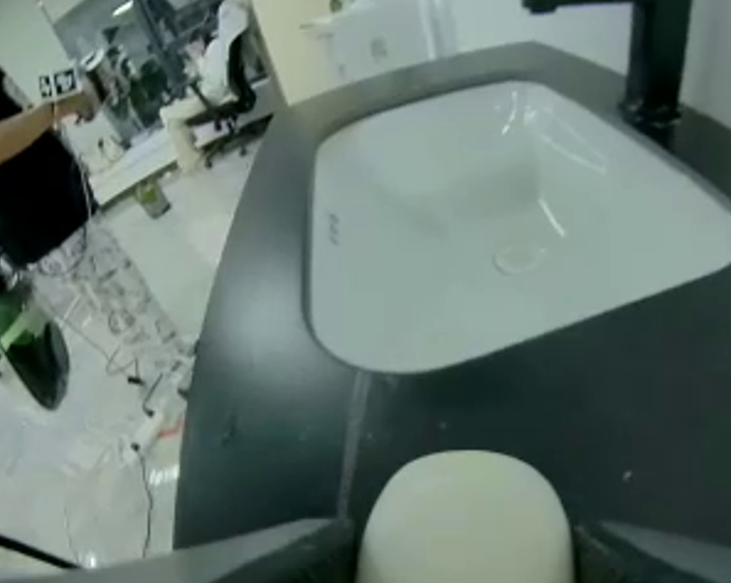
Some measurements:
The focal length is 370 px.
- camera to the dark counter at x=663, y=421 distance pls
- about 113 millimeters
- Given the spot at x=185, y=293 and the basin at x=503, y=207, return the one farther from the camera.
- the spot at x=185, y=293
- Between the spot at x=594, y=352 and the spot at x=658, y=79, which is at greater depth?
- the spot at x=658, y=79
